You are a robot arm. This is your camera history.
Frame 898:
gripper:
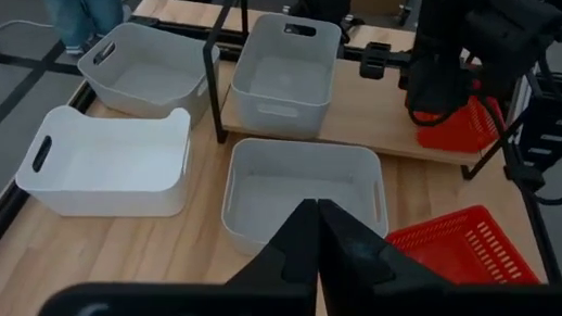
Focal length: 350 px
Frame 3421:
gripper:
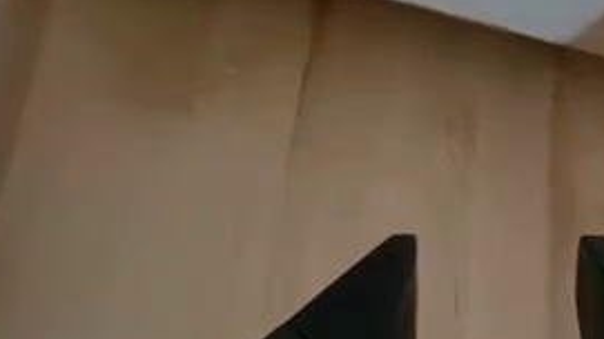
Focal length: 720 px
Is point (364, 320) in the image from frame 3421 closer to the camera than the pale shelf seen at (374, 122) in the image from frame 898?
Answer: yes
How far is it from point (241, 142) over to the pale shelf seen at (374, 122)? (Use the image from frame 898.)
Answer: 22.1 centimeters
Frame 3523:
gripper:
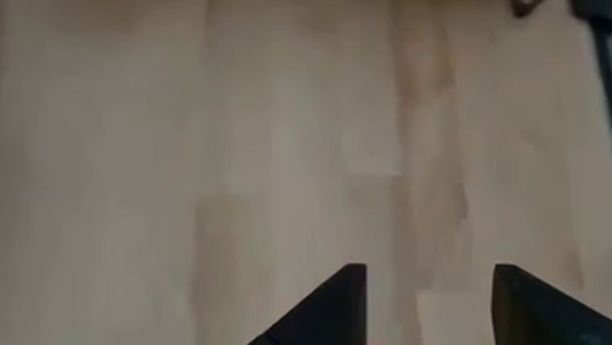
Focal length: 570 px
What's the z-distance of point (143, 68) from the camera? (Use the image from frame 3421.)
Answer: 35.0 centimeters
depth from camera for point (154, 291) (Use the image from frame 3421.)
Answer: 31.2 centimeters
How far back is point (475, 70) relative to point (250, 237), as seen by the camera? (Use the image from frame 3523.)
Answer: 8.8 centimeters
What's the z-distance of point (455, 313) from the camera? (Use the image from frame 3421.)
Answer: 32.7 centimeters
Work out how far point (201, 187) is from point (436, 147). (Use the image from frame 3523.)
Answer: 16.8 centimeters
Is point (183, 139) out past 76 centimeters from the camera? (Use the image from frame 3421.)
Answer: no
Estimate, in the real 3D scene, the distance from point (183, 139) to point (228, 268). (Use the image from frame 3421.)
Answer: 6.3 centimeters
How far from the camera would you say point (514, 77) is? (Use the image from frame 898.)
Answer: 33.4 centimeters
